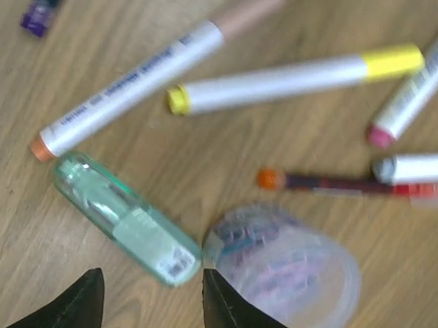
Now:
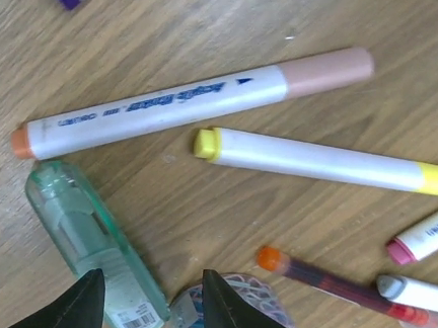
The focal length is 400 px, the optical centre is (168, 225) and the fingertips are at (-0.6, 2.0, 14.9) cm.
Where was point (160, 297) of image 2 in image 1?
[190, 240]
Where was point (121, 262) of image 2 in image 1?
[148, 220]
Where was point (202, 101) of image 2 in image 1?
[161, 67]
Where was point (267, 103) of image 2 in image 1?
[211, 50]
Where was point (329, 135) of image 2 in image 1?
[273, 59]
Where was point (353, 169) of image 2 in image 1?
[304, 81]
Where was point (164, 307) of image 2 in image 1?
[196, 248]
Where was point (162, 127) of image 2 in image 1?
[139, 99]
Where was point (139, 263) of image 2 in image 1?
[163, 218]
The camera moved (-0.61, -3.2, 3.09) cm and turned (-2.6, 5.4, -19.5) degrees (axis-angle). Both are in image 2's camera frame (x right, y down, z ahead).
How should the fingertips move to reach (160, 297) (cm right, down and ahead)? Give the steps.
In image 1: (190, 240)
Lens distortion: small
With the camera's turn undone = (190, 240) rotated by (2.6, -5.4, 19.5) degrees = (150, 222)
Parallax in y = 222 − 297 = -75 px
Pixels from centre = 222 − 225 = -3 px
Depth = (focal length × move down − pixels from centre × move ahead) / parallax = (400 × (-3.2) − (-3) × 3.09) / (-75) = (-1280 − (-9.27)) / (-75) = -1270.73 / (-75) = 16.9 cm
Right of the camera = (x − centre x) × depth / focal length = (160 − 168) × 16.9 / 400 = -0.3 cm
Down from the camera = (y − centre y) × depth / focal length = (297 − 225) × 16.9 / 400 = 3.0 cm
Offset = (right, down, depth) − fingertips = (-0.3, 3.0, 16.9) − (-0.6, 2.0, 14.9) = (0.3, 1.0, 2.0) cm
Is that point where the fingertips would close? no
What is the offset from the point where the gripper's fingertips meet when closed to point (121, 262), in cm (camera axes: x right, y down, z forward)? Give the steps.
In image 1: (148, 220)
Lens distortion: small
With the camera's turn undone = (148, 220) rotated by (2.6, -5.4, 19.5) degrees = (117, 189)
Parallax in y = 189 − 262 = -73 px
Pixels from centre = 189 − 225 = -36 px
Depth = (focal length × move down − pixels from centre × move ahead) / parallax = (400 × (-3.2) − (-36) × 3.09) / (-73) = (-1280 − (-111.24)) / (-73) = -1168.76 / (-73) = 16.0 cm
Right of the camera = (x − centre x) × depth / focal length = (121 − 168) × 16.0 / 400 = -1.9 cm
Down from the camera = (y − centre y) × depth / focal length = (262 − 225) × 16.0 / 400 = 1.5 cm
Offset = (right, down, depth) − fingertips = (-1.9, 1.5, 16.0) − (-0.6, 2.0, 14.9) = (-1.3, -0.5, 1.1) cm
Is that point where the fingertips would close? maybe
